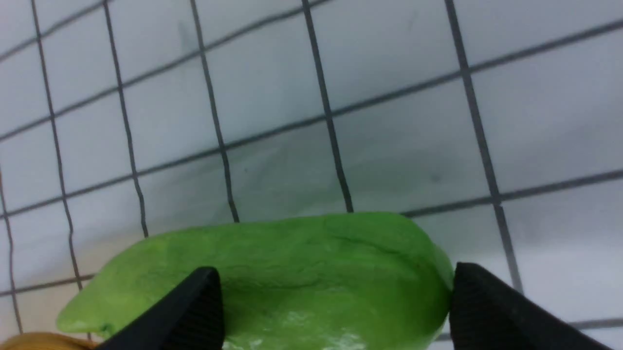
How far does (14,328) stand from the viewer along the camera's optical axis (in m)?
0.223

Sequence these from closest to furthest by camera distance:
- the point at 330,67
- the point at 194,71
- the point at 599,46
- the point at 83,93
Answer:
the point at 599,46
the point at 330,67
the point at 194,71
the point at 83,93

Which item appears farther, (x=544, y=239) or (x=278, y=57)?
(x=278, y=57)

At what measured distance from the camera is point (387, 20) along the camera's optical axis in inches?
5.63

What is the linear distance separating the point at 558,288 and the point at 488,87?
2.39 inches

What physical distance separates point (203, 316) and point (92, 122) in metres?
0.134

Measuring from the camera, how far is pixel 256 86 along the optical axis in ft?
0.536

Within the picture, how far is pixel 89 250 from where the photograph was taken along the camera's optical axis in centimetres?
20.0

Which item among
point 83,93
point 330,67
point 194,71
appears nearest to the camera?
point 330,67

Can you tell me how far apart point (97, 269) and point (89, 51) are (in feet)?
0.318

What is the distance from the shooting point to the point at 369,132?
0.146m

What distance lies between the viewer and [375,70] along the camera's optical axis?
0.145m

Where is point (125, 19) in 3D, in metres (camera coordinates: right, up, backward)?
(-0.083, 0.070, -0.189)

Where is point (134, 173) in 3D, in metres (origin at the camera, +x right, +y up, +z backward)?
(-0.079, 0.004, -0.188)

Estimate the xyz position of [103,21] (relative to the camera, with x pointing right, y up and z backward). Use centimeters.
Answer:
(-9.5, 7.1, -19.3)

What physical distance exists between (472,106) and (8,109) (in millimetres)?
222

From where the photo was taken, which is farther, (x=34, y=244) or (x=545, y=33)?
(x=34, y=244)

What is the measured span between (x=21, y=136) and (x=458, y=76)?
0.207 metres

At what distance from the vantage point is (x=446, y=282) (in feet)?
0.371

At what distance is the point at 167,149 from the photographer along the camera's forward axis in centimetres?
18.1

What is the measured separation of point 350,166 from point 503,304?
7.1 cm

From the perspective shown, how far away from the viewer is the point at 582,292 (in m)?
0.122
